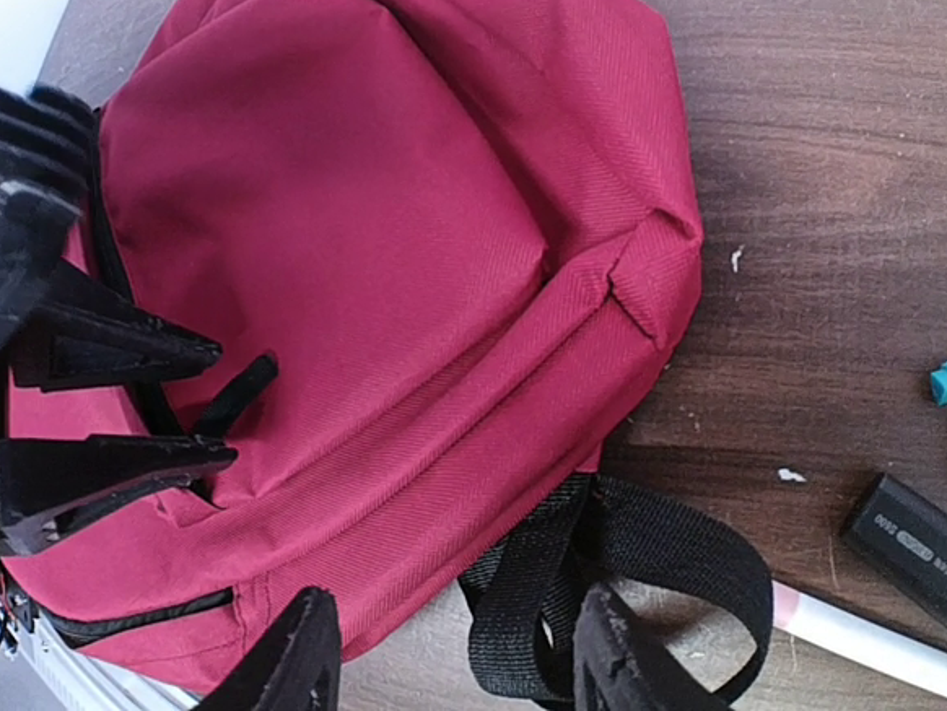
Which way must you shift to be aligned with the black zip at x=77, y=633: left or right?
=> left
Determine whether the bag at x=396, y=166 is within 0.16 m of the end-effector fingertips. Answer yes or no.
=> yes
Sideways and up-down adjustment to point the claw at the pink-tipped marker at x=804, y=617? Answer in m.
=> right by 0.104 m, down by 0.043 m
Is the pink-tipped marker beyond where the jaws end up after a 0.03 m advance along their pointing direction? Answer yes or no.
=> no
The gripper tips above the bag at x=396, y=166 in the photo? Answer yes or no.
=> no
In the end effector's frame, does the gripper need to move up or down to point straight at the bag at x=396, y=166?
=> up
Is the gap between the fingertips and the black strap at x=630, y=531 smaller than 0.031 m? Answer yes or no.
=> no
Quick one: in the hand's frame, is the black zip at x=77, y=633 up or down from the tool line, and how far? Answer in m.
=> down by 0.127 m
